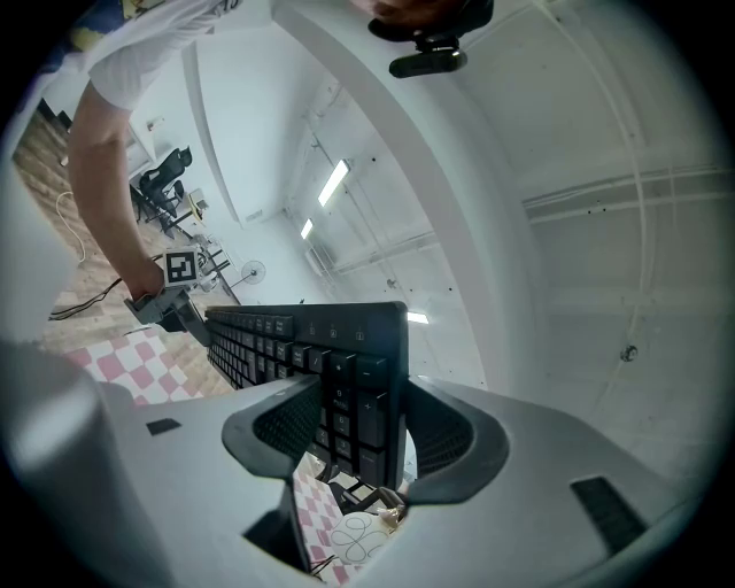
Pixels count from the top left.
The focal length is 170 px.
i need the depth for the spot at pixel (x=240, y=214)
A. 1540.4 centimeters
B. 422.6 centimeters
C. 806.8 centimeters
B
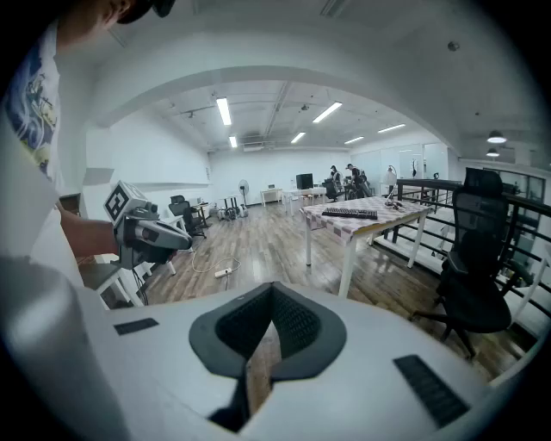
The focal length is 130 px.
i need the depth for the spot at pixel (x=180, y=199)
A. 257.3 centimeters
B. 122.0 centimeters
A
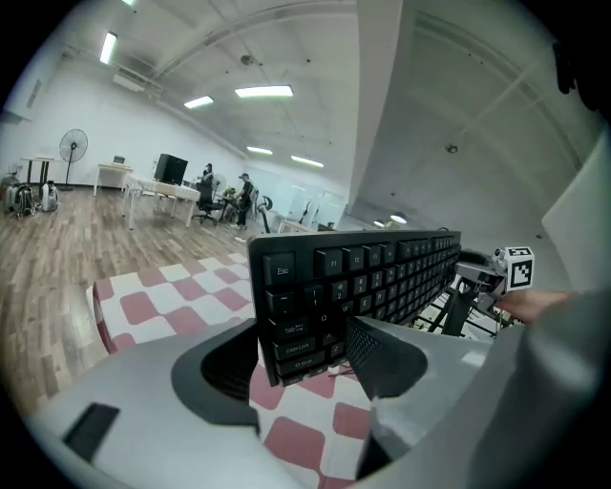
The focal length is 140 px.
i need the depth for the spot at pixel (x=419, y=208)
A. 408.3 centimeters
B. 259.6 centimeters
A
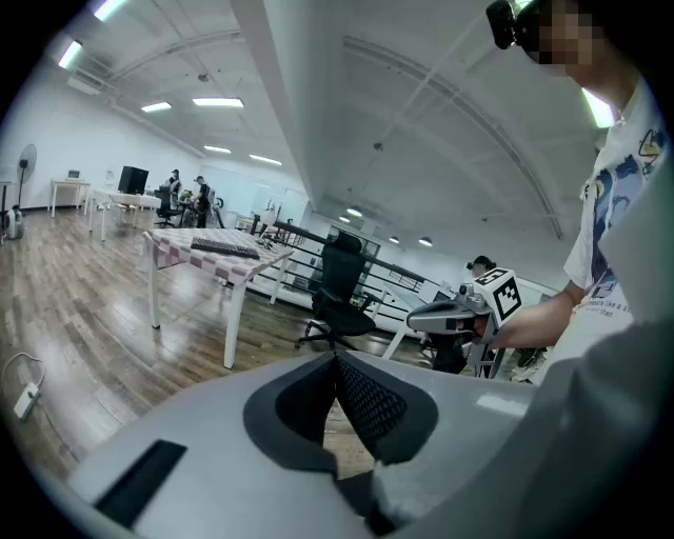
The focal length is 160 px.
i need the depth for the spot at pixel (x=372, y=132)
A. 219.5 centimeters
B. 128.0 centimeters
A
